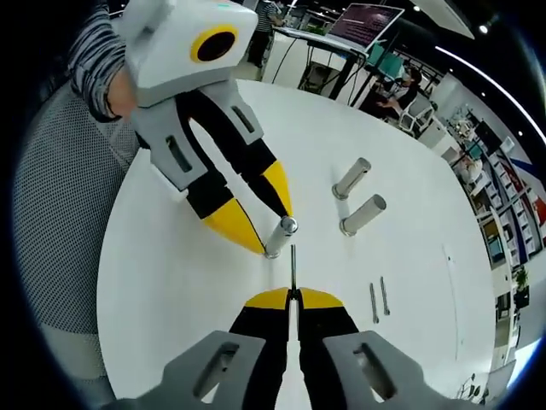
What's the as-the-crow-flies distance from the metal pin at [280, 237] to pixel [279, 277]?
a. 128 mm
b. 55 mm
c. 195 mm
d. 83 mm
b.
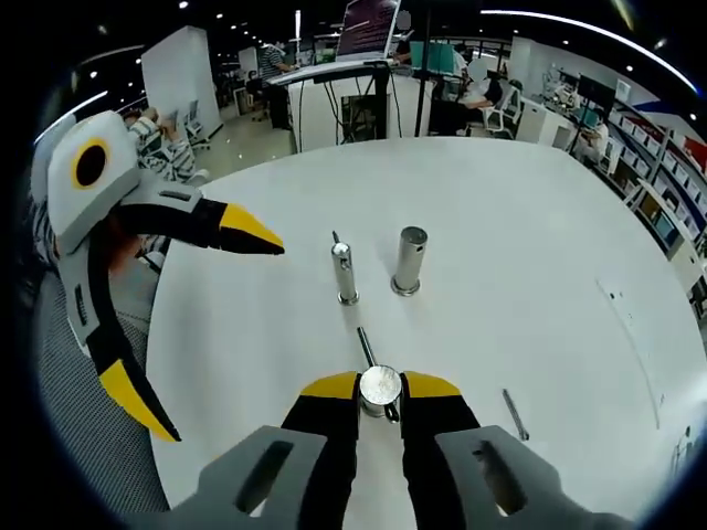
What's the as-the-crow-flies distance from pixel [466, 122] to the silver cylindrical metal pin at [381, 387]?
a. 3690 mm
b. 2331 mm
b.
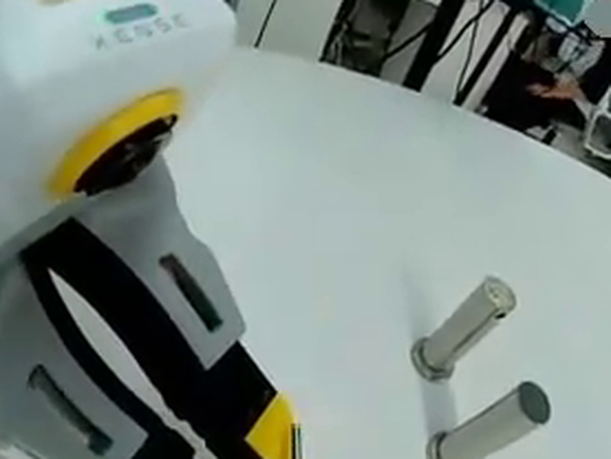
What's the as-the-crow-flies distance from pixel [583, 82] to the thin cotter pin at [296, 455]?
a. 585 mm
b. 2358 mm
c. 291 mm
d. 1175 mm
b.
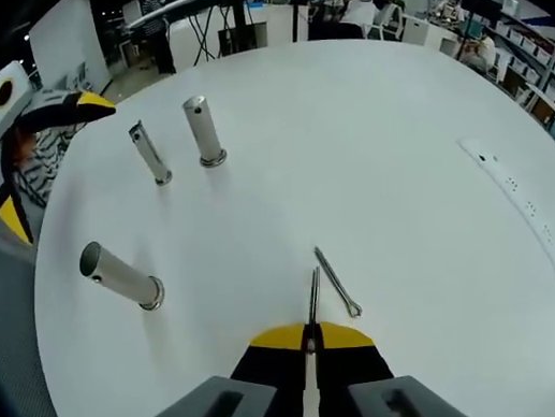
What's the as-the-crow-flies distance from the loose cotter pin at [334, 279] to the lone metal pin at [119, 276]?
a. 81 mm
b. 127 mm
b.
